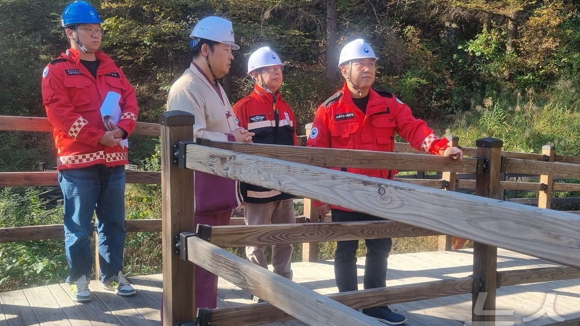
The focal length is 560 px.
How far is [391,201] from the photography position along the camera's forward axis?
1533 millimetres

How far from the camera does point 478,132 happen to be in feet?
50.9

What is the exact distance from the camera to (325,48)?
19464 millimetres

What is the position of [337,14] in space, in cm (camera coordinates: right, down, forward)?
(161, -499, 1888)

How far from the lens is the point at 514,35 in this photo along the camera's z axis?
59.2 ft

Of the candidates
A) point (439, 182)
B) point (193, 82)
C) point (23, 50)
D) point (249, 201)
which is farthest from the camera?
point (23, 50)

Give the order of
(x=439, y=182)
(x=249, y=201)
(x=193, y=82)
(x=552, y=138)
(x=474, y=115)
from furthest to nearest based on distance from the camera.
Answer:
(x=474, y=115) → (x=552, y=138) → (x=439, y=182) → (x=249, y=201) → (x=193, y=82)

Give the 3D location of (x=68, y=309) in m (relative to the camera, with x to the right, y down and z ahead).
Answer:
(-1.46, 0.97, 3.78)

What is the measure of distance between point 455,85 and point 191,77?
17.4 m

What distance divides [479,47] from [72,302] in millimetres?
17291

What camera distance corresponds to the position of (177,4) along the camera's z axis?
1825cm

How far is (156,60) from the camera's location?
20533mm

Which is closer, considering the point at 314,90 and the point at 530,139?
the point at 530,139

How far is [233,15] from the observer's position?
1848 cm

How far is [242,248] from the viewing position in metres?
7.94

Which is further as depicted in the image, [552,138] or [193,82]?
[552,138]

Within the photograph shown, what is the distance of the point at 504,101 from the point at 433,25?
492 cm

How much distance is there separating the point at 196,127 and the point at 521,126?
1350cm

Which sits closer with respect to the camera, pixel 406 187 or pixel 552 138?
pixel 406 187

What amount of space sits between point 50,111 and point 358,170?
2.09 meters

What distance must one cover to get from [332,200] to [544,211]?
0.69 m

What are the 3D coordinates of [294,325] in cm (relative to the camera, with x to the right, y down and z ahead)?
(3, 102, 354)

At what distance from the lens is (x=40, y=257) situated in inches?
249
